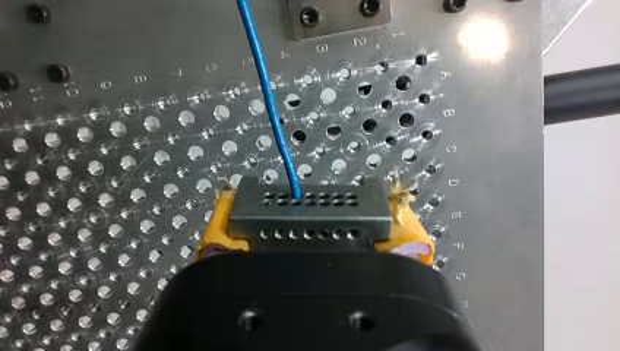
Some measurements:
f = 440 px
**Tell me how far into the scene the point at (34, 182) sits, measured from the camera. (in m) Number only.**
0.263

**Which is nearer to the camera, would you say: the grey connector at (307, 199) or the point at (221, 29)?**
grey connector at (307, 199)

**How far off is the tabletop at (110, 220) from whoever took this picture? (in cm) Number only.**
26.9

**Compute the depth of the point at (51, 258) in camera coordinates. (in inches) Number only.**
11.0

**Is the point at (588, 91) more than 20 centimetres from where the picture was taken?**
Yes.

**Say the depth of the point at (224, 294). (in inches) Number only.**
3.1

